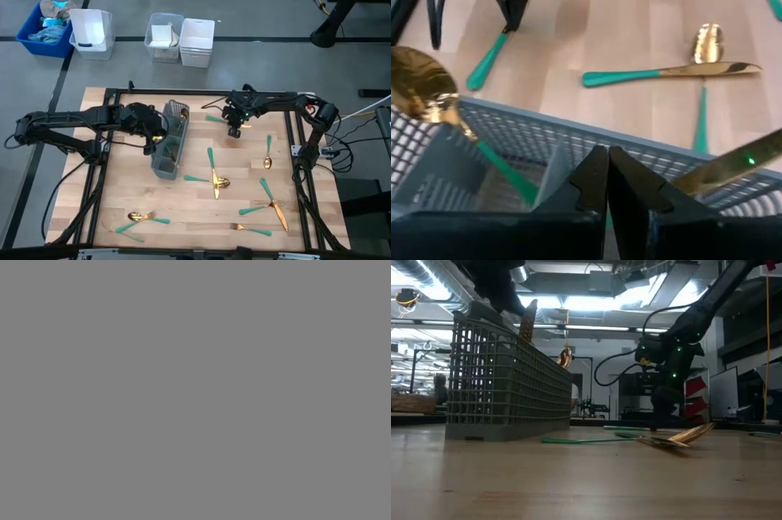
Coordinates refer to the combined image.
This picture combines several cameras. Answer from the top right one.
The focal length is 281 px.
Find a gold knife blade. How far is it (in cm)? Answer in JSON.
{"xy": [764, 147], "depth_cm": 15.1}
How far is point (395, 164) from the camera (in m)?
0.257
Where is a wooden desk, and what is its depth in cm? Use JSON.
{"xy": [638, 32], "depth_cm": 41.0}
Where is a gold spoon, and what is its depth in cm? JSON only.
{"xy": [423, 92], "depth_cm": 18.8}
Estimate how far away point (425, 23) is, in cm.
44.7
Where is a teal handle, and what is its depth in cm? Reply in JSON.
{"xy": [633, 77], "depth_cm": 37.0}
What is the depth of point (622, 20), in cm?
42.3
